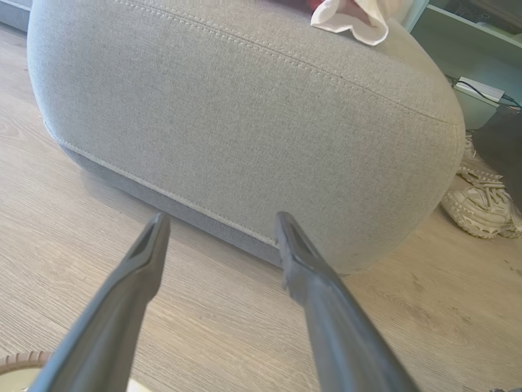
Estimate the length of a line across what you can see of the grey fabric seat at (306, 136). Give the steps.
True size ≈ 54.3 cm
Edge pixels: (36, 95), (458, 160)
Size in pixels = √((458 - 36)² + (160 - 95)²) = 427 px
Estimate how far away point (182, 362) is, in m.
0.353
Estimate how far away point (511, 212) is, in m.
0.693
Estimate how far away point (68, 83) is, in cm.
34.3
